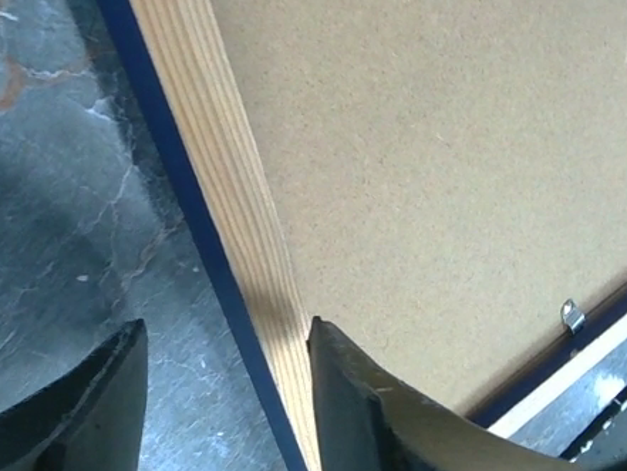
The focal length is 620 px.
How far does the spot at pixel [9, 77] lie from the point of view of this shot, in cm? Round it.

11

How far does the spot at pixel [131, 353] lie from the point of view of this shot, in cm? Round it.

12

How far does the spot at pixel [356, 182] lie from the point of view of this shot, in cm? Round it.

16

